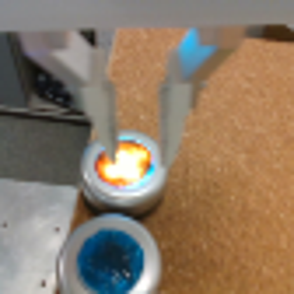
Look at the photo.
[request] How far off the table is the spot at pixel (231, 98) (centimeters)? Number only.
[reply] 0.0
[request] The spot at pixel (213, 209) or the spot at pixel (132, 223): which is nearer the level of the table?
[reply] spot at pixel (213, 209)
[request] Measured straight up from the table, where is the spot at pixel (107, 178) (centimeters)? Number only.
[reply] 3.9
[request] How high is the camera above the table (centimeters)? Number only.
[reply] 27.6
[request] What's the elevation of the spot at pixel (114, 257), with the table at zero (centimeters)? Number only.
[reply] 4.4
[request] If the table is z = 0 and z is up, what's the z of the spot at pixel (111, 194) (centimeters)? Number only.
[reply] 3.6
